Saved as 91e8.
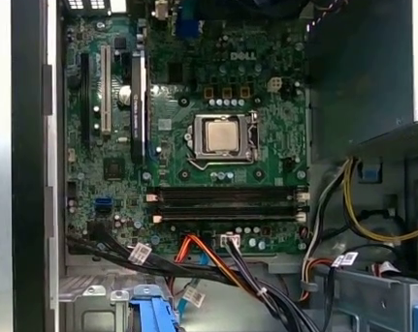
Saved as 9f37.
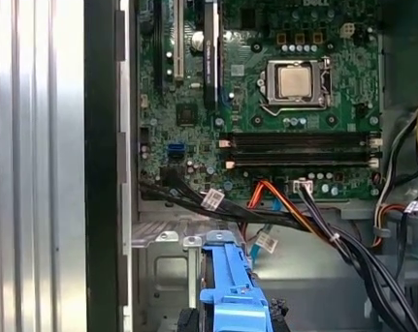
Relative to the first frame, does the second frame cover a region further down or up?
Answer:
Down.
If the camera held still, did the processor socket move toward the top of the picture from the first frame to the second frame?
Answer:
Yes.
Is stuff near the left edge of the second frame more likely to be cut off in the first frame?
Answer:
Yes.
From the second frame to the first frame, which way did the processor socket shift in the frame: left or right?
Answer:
Left.
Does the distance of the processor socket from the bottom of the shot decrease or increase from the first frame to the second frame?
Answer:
Increase.
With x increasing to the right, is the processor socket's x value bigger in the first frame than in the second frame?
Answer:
No.
